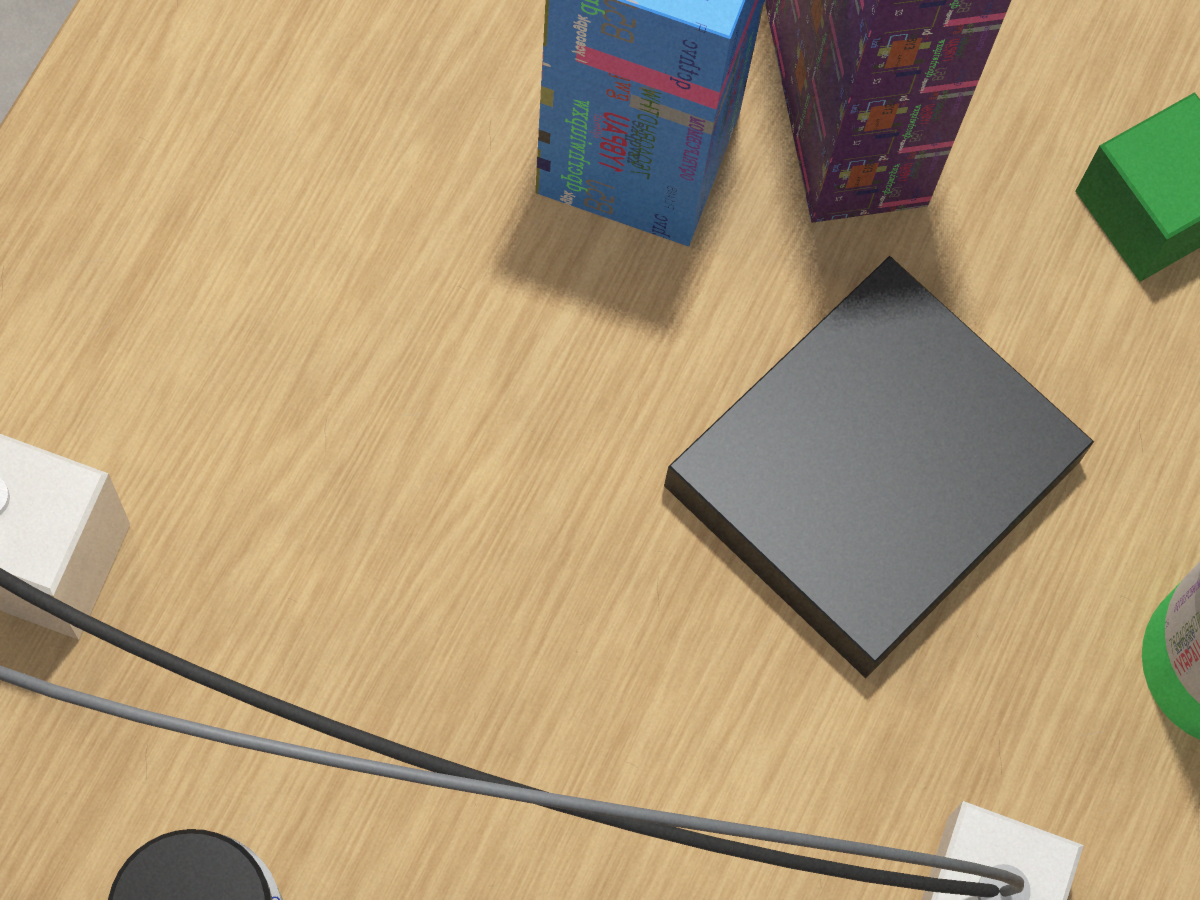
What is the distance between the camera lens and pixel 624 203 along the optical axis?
3.779ft

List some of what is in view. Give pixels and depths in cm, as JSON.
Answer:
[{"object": "box", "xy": [876, 465], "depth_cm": 111.2}]

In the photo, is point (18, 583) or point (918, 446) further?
point (918, 446)

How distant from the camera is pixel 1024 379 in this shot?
3.698ft

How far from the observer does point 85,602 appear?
3.570 ft

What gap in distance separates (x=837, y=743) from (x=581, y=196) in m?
0.267

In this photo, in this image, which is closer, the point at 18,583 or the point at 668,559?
the point at 18,583

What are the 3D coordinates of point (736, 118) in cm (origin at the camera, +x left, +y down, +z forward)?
(-6.2, -15.0, 118.2)

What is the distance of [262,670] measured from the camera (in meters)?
1.101

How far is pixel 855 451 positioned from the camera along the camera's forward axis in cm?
111.3

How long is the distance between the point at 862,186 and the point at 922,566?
0.568ft

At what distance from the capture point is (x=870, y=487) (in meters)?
1.108

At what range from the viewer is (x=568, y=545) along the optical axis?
1.124 meters

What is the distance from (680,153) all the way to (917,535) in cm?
18.9

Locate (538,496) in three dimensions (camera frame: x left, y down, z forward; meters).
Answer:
(0.027, 0.020, 1.131)

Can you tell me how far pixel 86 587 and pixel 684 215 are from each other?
11.90 inches

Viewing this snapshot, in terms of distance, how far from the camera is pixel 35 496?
104.4cm

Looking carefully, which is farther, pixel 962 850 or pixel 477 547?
pixel 477 547
